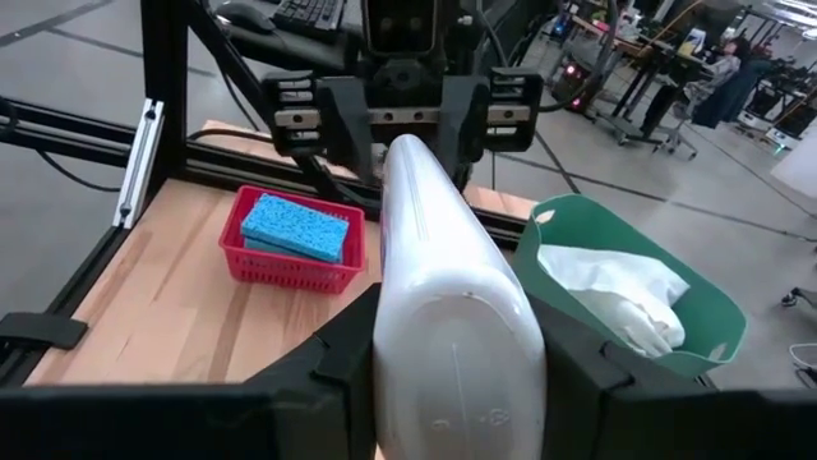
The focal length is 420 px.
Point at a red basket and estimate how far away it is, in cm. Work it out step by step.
Pixel: (257, 266)
Edges: (223, 229), (365, 257)
Size in the image = sqrt((365 - 223)^2 + (257 - 229)^2) = 145 px
Physical size: about 15.5 cm
Distance = focal length * physical size / size in the image = 420 * 15.5 / 145 = 44.9 cm
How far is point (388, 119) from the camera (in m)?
0.28
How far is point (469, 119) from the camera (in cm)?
25.5
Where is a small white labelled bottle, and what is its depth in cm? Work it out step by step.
Pixel: (461, 376)
Edges: (381, 297), (525, 297)
Size in the image = 525 - 381 = 144 px
Physical size: about 2.7 cm
Distance = focal length * physical size / size in the image = 420 * 2.7 / 144 = 7.9 cm
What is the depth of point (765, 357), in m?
2.24
